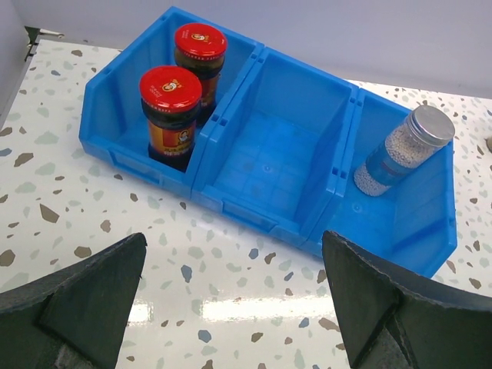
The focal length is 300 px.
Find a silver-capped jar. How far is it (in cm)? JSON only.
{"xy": [426, 131], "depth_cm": 35.8}
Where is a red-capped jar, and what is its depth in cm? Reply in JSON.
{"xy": [170, 88], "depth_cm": 32.0}
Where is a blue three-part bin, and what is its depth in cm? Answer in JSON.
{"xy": [286, 137], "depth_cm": 50.3}
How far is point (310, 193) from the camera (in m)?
0.40
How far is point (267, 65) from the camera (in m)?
0.45
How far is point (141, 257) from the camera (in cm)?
14.4
